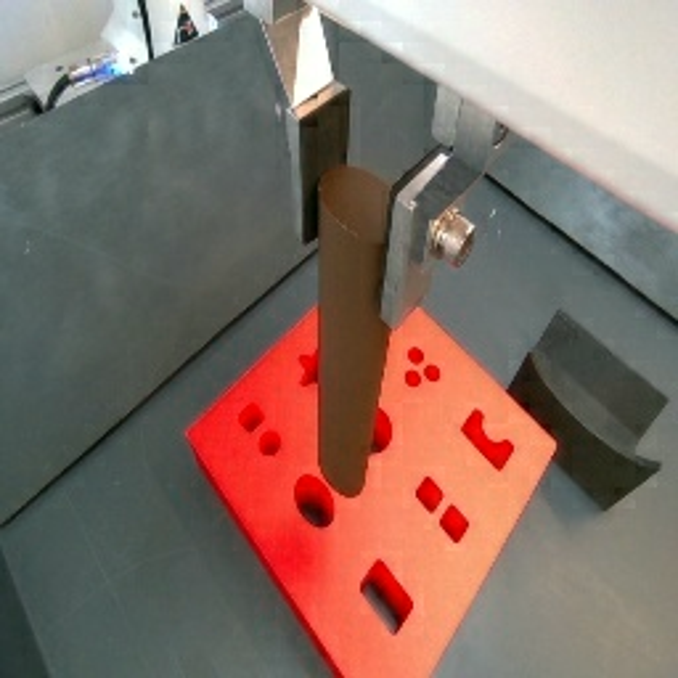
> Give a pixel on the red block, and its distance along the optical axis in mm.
(438, 544), 316 mm
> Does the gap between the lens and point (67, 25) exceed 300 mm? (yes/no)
yes
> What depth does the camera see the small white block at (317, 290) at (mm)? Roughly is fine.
I don't see a small white block.
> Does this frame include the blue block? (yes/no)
no
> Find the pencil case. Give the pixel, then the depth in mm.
No pencil case in view, so I can't say.
